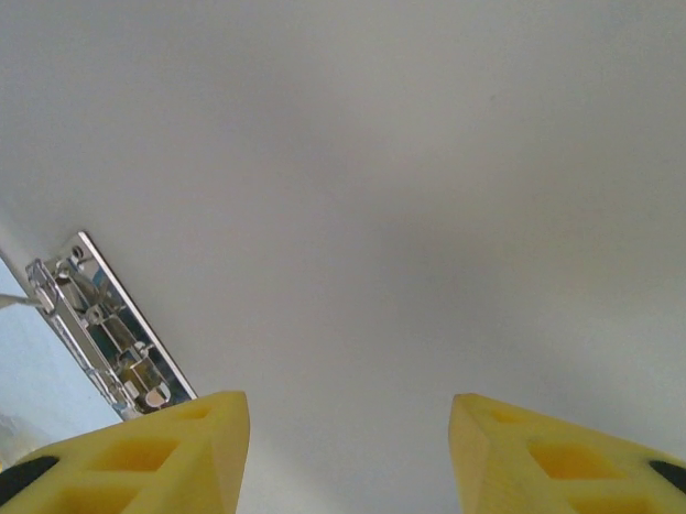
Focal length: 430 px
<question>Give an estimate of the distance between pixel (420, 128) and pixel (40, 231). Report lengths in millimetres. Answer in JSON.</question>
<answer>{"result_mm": 189}</answer>
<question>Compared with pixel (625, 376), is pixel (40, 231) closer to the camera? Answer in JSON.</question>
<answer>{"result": false}</answer>
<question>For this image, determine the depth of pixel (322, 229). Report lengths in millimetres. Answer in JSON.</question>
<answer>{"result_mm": 133}</answer>
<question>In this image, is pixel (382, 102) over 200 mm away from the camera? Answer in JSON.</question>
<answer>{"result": false}</answer>
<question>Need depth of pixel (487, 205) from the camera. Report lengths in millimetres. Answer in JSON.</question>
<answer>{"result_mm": 108}</answer>
